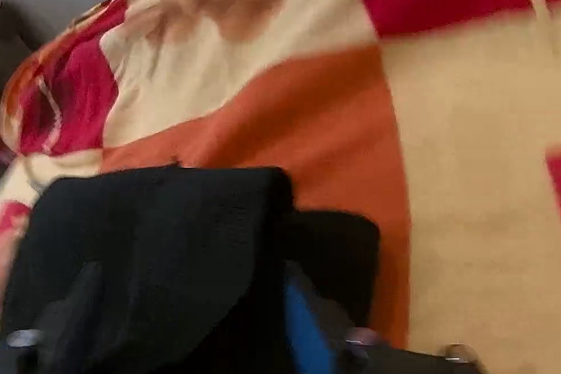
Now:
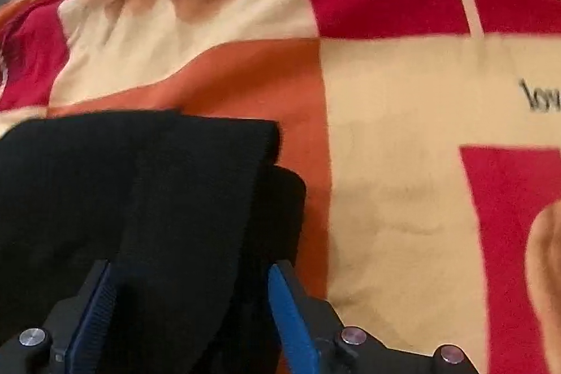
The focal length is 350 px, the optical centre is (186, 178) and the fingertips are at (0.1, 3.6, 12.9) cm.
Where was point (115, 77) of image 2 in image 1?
[168, 110]
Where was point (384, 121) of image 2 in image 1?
[461, 131]
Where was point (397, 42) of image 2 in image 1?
[461, 36]
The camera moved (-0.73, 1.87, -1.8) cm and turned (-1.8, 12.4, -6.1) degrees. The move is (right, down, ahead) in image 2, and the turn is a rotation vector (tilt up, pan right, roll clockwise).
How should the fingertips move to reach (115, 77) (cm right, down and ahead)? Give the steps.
Match in image 1: (168, 110)
Lens distortion: too large to triangulate
Depth ≈ 29.4 cm
Right of the camera ≈ -6.2 cm
Down from the camera ≈ -8.9 cm
Offset = (right, down, depth) − fingertips = (-6.2, -8.9, 29.4) − (0.1, 3.6, 12.9) = (-6.3, -12.5, 16.5) cm
Between the fingers? no
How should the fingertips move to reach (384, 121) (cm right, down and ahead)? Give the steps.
Match in image 1: (461, 131)
Lens distortion: too large to triangulate
Depth ≈ 18.5 cm
Right of the camera ≈ 12.0 cm
Down from the camera ≈ -3.4 cm
Offset = (right, down, depth) − fingertips = (12.0, -3.4, 18.5) − (0.1, 3.6, 12.9) = (11.9, -7.0, 5.6) cm
Between the fingers? no
